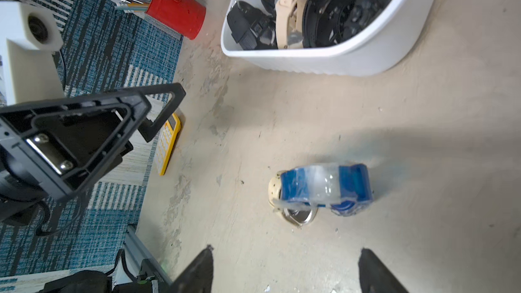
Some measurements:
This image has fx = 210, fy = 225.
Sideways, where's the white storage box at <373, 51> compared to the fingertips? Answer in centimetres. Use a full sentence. The left/right gap between the gripper fingers and the white storage box at <373, 51> measures 6.1 cm right.
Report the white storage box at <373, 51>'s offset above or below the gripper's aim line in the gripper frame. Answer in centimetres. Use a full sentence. The up/down move of the end effector in its own frame that lines it up with the white storage box at <373, 51> is 7.4 cm up.
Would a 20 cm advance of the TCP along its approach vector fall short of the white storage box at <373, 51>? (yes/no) No.
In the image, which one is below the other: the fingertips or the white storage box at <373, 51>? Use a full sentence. The fingertips appear below the white storage box at <373, 51> in the image.
